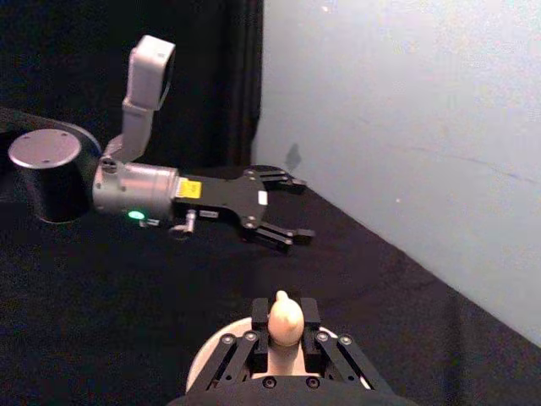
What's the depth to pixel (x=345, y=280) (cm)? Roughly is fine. 47 centimeters
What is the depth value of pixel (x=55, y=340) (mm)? 328 millimeters
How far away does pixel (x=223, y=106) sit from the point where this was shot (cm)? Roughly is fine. 95 centimeters
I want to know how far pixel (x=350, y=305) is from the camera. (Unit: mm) 423 millimeters
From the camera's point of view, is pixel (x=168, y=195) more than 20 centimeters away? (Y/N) Y
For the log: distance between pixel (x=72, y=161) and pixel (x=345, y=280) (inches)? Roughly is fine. 14 inches
